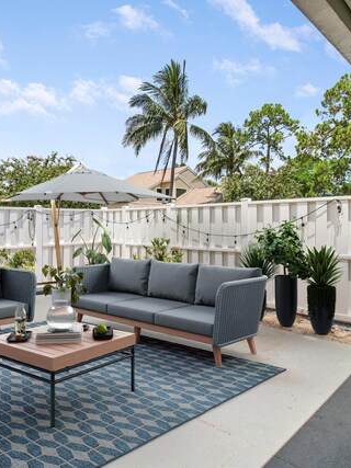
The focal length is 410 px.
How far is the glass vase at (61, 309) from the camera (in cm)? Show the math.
Opposite edges: (60, 287), (60, 331)
Real span ≈ 35.3 cm
Apparent span = 331 − 287 = 44 px
Depth = focal length × real span / apparent span = 410 × 35.3 / 44 = 328.9 cm
